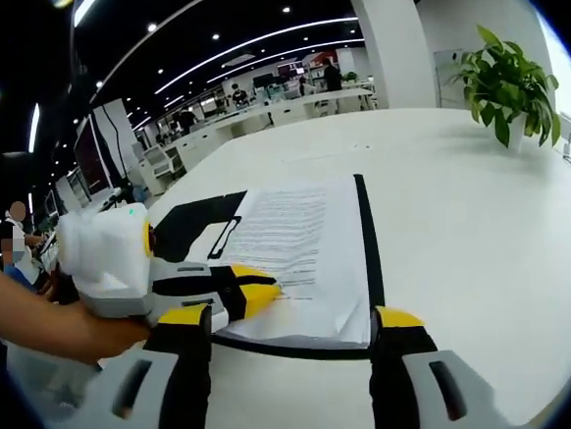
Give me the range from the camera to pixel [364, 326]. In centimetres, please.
14.3 centimetres
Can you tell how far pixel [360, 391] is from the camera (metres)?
0.106 metres
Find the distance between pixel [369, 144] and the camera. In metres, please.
0.493 metres
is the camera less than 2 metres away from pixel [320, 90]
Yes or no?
No
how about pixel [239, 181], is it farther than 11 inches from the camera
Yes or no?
Yes
